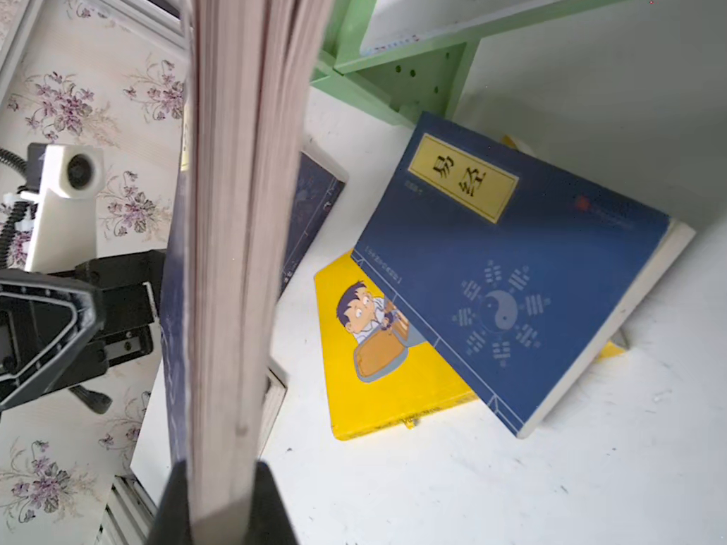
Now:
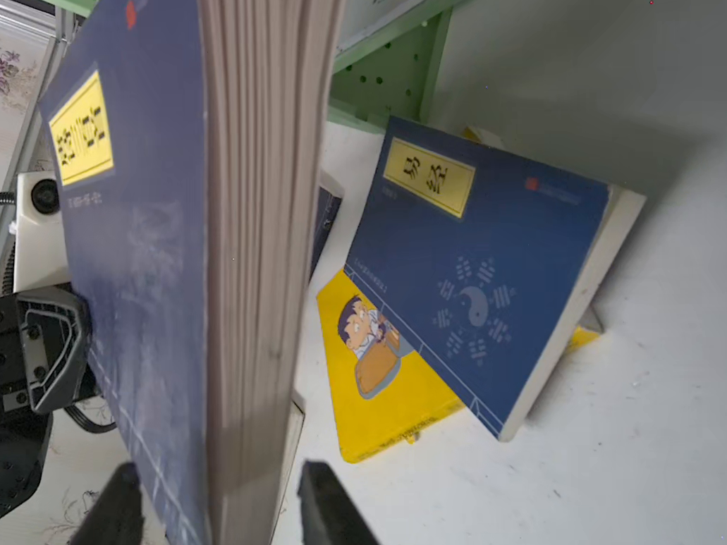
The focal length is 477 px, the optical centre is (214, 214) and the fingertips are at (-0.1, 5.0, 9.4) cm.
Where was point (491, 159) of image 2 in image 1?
[539, 172]
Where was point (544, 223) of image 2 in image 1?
[591, 243]
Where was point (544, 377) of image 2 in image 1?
[568, 385]
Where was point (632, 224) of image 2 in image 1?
[678, 255]
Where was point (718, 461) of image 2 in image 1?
out of view
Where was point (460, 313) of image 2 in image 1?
[484, 314]
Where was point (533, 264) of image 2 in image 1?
[574, 279]
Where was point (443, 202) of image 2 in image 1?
[477, 206]
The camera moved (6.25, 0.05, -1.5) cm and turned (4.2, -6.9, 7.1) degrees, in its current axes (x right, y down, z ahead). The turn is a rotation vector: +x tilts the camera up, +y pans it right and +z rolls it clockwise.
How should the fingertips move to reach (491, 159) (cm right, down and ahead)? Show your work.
Match in image 1: (539, 172)
Lens distortion: small
Corrected for the turn = (539, 172) rotated by (-4.2, 6.9, -7.1) degrees = (622, 158)
Parallax in x = 622 - 491 = 131 px
Pixels from centre = 622 - 214 = 408 px
Depth = (focal length × move right - pixels from centre × move ahead) / parallax = (477 × 6.25 - 408 × (-1.5)) / 131 = (2981.25 - (-612)) / 131 = 3593.25 / 131 = 27.4 cm
Right of the camera ≈ 15.9 cm
Down from the camera ≈ -3.0 cm
From the fingertips = (right, down, depth) - fingertips = (15.9, -3.0, 27.4) - (-0.1, 5.0, 9.4) = (16.0, -8.0, 18.0) cm
Between the fingers? no
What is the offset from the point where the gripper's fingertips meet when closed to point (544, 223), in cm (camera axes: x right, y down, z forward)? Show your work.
Match in image 1: (591, 243)
Lens distortion: small
Corrected for the turn = (591, 243) rotated by (-4.2, 6.9, -7.1) degrees = (699, 227)
Parallax in x = 699 - 544 = 155 px
Pixels from centre = 699 - 214 = 485 px
Depth = (focal length × move right - pixels from centre × move ahead) / parallax = (477 × 6.25 - 485 × (-1.5)) / 155 = (2981.25 - (-727.5)) / 155 = 3708.75 / 155 = 23.9 cm
Right of the camera = (x - centre x) × depth / focal length = (544 - 214) × 23.9 / 477 = 16.5 cm
Down from the camera = (y - centre y) × depth / focal length = (223 - 214) × 23.9 / 477 = 0.5 cm
From the fingertips = (right, down, depth) - fingertips = (16.5, 0.5, 23.9) - (-0.1, 5.0, 9.4) = (16.6, -4.5, 14.5) cm
Between the fingers? no
